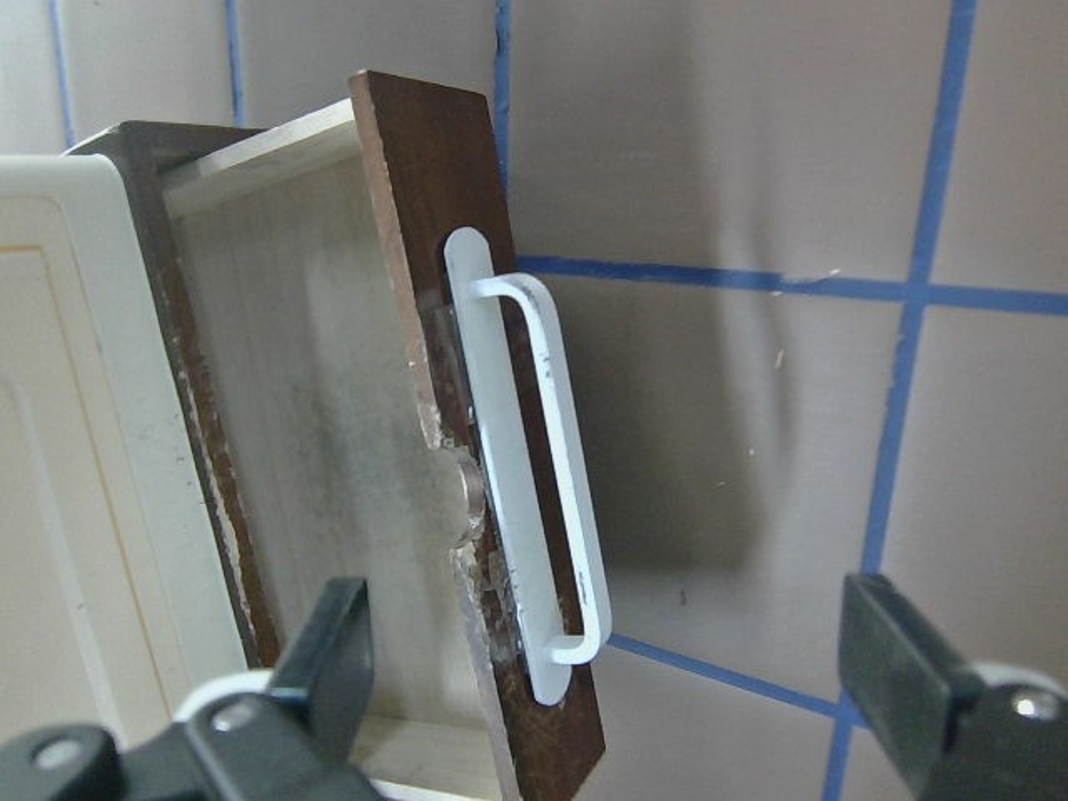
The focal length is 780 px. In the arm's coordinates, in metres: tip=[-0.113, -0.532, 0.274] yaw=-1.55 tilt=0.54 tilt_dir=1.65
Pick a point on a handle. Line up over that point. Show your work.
Handle: at (469, 262)
Going straight down, the gripper lands at: (867, 360)
Error right in the picture ≈ -0.123 m
Error up in the picture ≈ 0.056 m
Picture right, in the arm's axes = (cos(yaw), sin(yaw)) = (cos(-1.55), sin(-1.55)) = (0.021, -1.000)
Picture up, in the arm's axes = (-sin(yaw), cos(yaw)) = (1.000, 0.021)
Move = error right × picture right + error up × picture up = -0.123 × (0.021, -1.000) + 0.056 × (1.000, 0.021) = (0.053, 0.124) m
Goal = tip + move = (-0.113, -0.532) + (0.053, 0.124) = (-0.060, -0.408) m
Length of the move = √(0.053² + 0.124²) = 0.135 m
Lined up before moving (within 0.02 m)? 0.135 ≥ 0.02, so no
